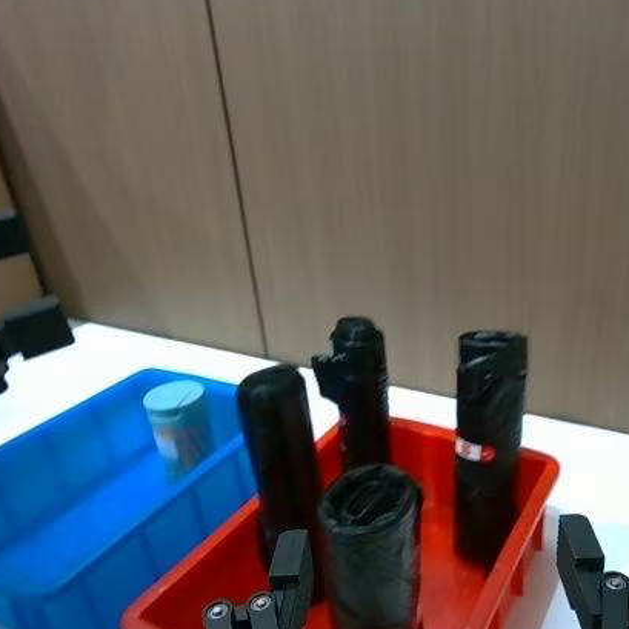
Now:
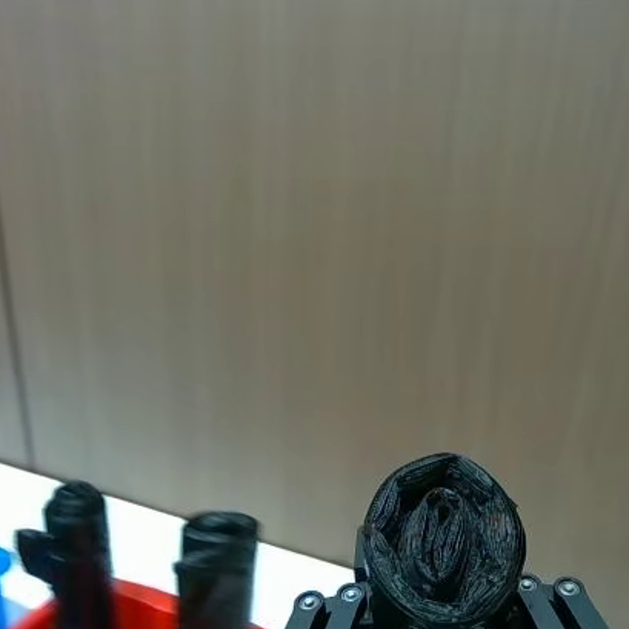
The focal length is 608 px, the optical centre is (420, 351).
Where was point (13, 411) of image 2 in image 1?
[248, 306]
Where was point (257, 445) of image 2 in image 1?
[476, 309]
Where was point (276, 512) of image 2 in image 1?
hidden
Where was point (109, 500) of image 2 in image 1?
hidden
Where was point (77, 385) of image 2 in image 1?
[305, 273]
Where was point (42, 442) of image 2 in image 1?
[274, 335]
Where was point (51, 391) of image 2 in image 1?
[281, 282]
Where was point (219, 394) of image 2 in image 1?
[438, 263]
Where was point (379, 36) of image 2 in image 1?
out of view
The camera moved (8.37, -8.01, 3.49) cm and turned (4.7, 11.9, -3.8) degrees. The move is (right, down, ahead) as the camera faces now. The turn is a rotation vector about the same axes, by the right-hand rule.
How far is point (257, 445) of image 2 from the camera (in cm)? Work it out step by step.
Same point in image 1: (476, 309)
Lens distortion: small
Without the rotation = (476, 309) rotated by (-4.7, -11.9, 3.8) degrees = (350, 359)
Disparity in x = 350 - 257 = 93 px
Pixels from centre = 350 - 420 = -70 px
Depth = (focal length * move right - pixels from centre * move ahead) / disparity = (608 * 8.37 - (-70) * 3.49) / 93 = (5088.96 - (-244.3)) / 93 = 5333.26 / 93 = 57.3 cm
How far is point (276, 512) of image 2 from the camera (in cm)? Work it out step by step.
Same point in image 1: hidden, so can't triangulate
Estimated depth ≈ 58.6 cm
